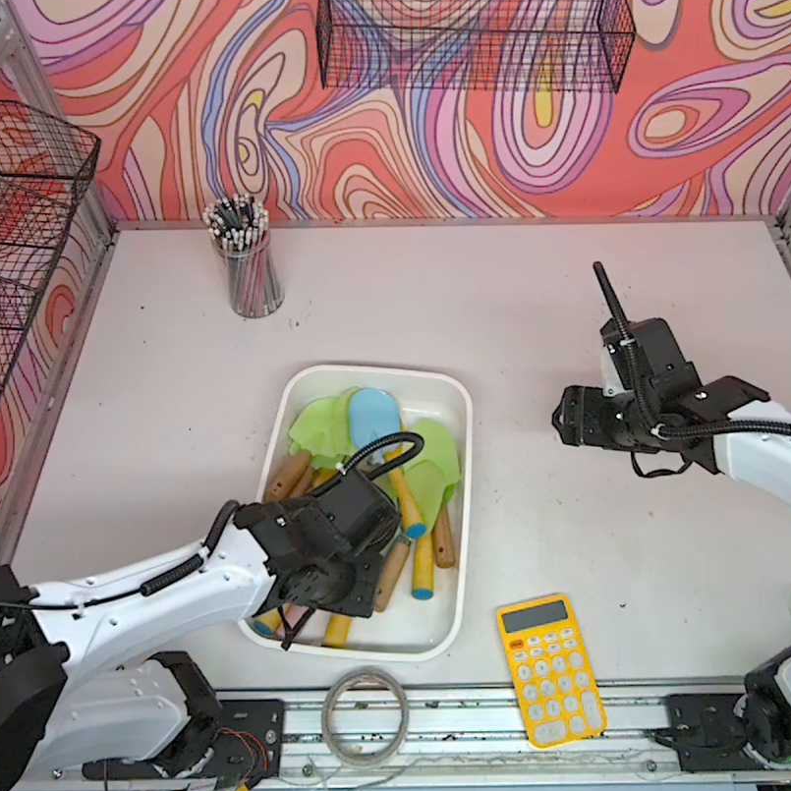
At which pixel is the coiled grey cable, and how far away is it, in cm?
(331, 688), 76.7 cm
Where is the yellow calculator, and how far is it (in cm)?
(558, 698), 76.6 cm
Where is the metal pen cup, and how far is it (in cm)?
(238, 224), 97.3 cm
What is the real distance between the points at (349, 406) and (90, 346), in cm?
42.2
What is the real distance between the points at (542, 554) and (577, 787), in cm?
23.5
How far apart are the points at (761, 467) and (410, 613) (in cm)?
44.0
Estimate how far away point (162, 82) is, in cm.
105.7
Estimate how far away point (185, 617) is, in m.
0.521
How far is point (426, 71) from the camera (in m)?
1.057
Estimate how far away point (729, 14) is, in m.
0.992
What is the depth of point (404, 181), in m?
1.211
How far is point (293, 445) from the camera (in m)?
0.936
